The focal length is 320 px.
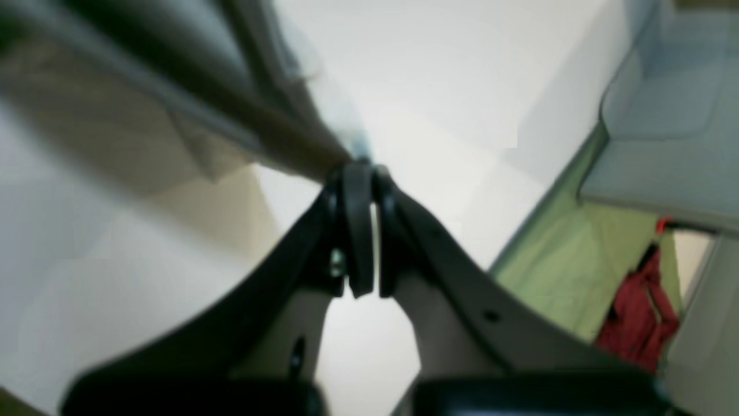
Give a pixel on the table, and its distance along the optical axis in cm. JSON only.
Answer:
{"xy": [450, 87], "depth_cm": 28.4}

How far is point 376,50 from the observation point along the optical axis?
0.780 ft

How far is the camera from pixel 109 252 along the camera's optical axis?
18.0cm

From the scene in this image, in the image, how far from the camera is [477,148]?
1.048 ft

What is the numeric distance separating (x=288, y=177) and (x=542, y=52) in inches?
12.04

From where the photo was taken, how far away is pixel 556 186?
41.0cm

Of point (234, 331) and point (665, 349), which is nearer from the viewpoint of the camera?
point (234, 331)

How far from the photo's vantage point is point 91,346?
0.607 feet

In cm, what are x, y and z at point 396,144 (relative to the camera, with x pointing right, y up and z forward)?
(2.2, 5.4, 26.7)

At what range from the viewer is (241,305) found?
60 millimetres

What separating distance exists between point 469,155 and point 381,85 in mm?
120

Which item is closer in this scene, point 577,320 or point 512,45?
point 512,45

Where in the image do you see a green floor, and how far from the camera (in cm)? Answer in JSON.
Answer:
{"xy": [566, 260], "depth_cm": 45.8}

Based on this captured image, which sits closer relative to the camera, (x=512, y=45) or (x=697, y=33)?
(x=512, y=45)

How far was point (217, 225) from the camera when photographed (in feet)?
0.68

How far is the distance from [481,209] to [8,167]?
354mm

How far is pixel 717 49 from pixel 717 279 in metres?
0.99

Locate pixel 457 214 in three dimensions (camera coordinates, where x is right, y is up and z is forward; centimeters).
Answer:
(8.9, -0.6, 32.5)

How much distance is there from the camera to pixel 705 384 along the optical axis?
911 millimetres
